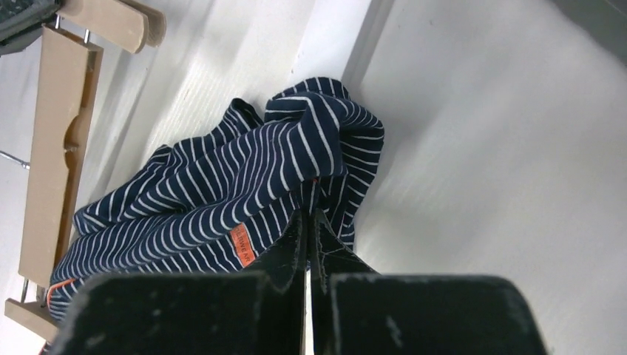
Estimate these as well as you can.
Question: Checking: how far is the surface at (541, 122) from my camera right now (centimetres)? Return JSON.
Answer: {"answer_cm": 15.6}

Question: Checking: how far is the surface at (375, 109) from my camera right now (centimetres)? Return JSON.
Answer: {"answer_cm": 17.9}

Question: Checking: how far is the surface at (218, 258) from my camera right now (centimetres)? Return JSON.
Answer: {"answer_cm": 18.1}

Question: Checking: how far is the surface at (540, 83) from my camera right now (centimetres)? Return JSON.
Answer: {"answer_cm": 15.5}

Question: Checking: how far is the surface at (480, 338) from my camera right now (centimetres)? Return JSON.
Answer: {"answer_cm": 3.0}

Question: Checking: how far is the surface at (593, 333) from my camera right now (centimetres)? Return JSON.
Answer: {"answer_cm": 15.6}

